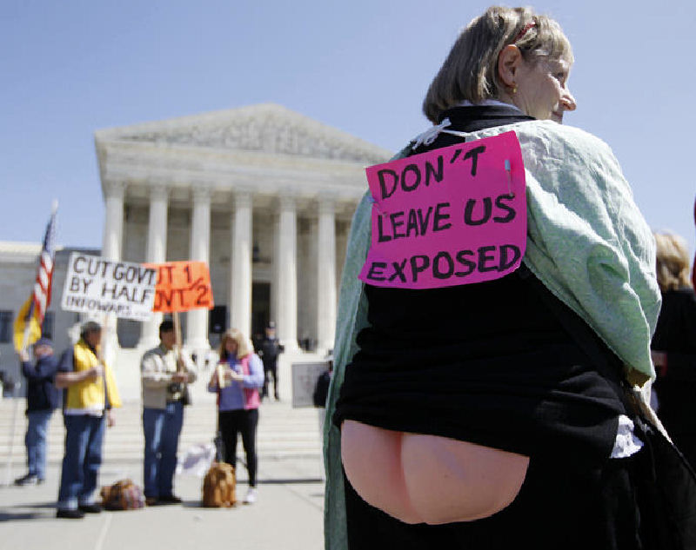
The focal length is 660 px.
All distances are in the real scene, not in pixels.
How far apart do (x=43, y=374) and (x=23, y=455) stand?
444 cm

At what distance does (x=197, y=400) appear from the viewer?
27250 millimetres

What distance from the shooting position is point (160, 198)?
35.3m

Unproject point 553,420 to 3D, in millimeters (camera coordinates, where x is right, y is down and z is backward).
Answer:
(416, 294, -1340)

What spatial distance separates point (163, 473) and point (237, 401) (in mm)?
1181

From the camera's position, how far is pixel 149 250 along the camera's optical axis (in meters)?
34.2

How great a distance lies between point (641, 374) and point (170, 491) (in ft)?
23.5

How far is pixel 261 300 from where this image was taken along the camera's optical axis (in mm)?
42719

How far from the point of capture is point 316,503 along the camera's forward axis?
7539 millimetres

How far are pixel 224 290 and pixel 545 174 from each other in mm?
40222

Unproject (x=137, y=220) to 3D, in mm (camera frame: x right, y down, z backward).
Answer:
(-12911, -3354, -40562)

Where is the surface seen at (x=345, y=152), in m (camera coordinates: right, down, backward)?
(-0.13, -7.20, -38.91)

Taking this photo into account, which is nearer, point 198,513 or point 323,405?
point 198,513

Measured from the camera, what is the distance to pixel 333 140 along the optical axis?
127 feet

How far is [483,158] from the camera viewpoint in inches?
62.1

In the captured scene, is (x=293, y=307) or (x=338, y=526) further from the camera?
(x=293, y=307)

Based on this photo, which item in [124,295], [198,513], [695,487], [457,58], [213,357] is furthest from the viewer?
[213,357]

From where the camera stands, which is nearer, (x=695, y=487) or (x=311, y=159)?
(x=695, y=487)

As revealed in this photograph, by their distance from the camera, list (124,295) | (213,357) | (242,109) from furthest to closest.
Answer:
(242,109) → (213,357) → (124,295)

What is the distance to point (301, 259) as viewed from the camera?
4206cm

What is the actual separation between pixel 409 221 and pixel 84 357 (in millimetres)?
6630

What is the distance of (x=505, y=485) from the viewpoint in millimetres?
1355

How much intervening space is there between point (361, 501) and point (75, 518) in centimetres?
606
